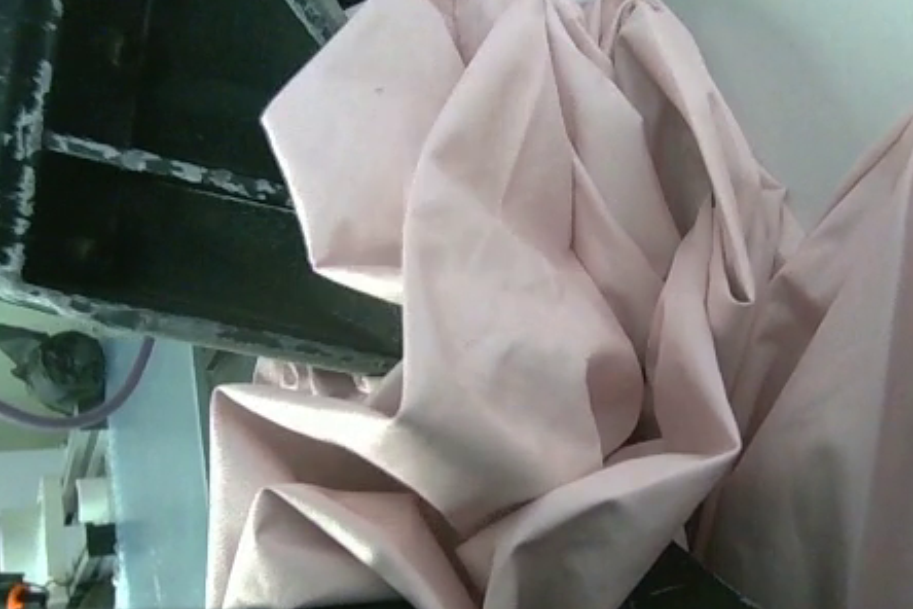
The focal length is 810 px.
Q: In which direction and by how much should the end effector translate sideways to align with the pink wad, in centimeters? No need to be exact.
A: Right by 5 cm.
